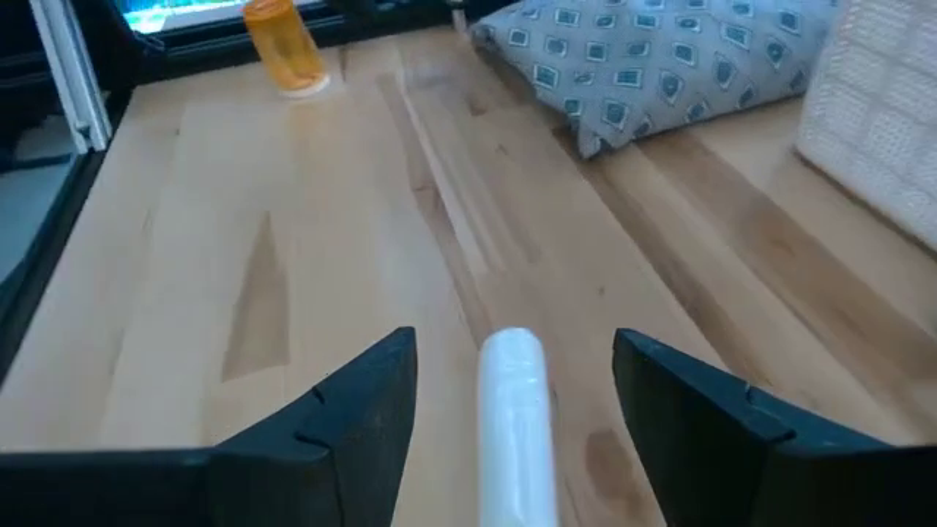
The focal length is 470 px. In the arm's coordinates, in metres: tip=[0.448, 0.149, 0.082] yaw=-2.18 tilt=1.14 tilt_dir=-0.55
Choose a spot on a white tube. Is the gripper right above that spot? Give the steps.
White tube: pixel (516, 441)
Going straight down, the gripper lands at: (533, 463)
Gap right in the picture: about -0.005 m
Gap up in the picture: about 0.007 m
Picture right, in the arm's axes = (cos(yaw), sin(yaw)) = (cos(-2.18), sin(-2.18)) = (-0.572, -0.820)
Picture up, in the arm's axes = (-sin(yaw), cos(yaw)) = (0.820, -0.572)
Move = gap right * picture right + gap up * picture up = -0.005 * (-0.572, -0.820) + 0.007 * (0.820, -0.572) = (0.009, 0.000) m
New position = tip + move = (0.448, 0.149) + (0.009, 0.000) = (0.457, 0.149) m
Distance to move = sqrt(0.009^2 + 0.000^2) = 0.009 m
Lined up (within 0.02 m)? 0.009 < 0.02, so yes
